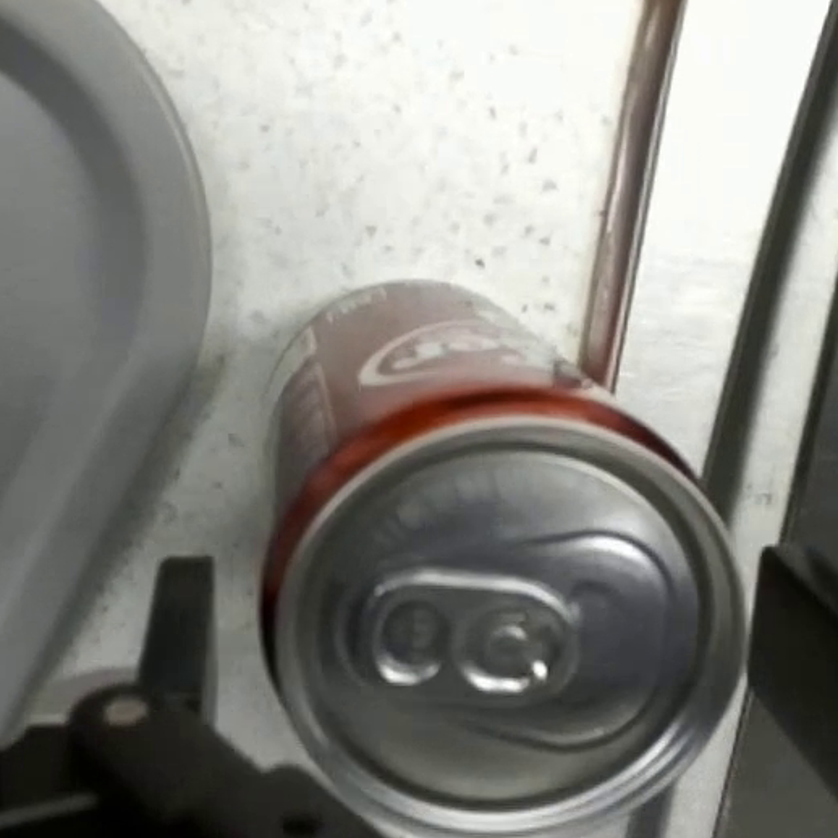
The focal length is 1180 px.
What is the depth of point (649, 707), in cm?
13.9
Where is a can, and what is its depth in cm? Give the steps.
Position in the image: (505, 599)
Endpoints: (266, 551), (740, 578)
Apparent size = √((740 − 266)² + (578 − 551)²) = 475 px
Real size ≈ 5.5 cm
Distance = focal length × real size / apparent size = 1180 × 5.5 / 475 = 13.7 cm
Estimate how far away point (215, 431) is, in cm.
23.3
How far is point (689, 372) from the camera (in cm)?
22.9
